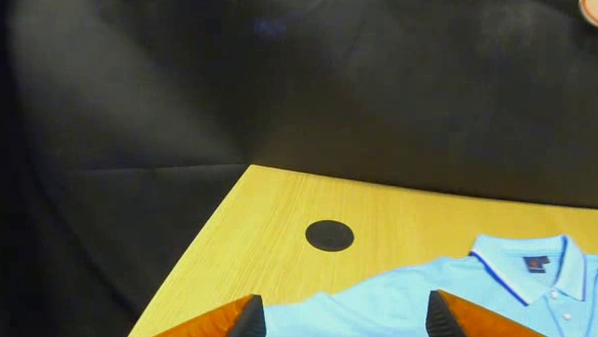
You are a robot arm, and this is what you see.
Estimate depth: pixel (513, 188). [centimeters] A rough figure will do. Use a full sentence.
The distance between the lens and pixel (513, 188) is 38 cm.
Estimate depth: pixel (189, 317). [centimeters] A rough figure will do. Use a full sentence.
The distance between the lens and pixel (189, 317) is 21 cm.
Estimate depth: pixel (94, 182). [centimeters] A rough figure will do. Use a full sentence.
The distance between the lens and pixel (94, 182) is 42 cm.
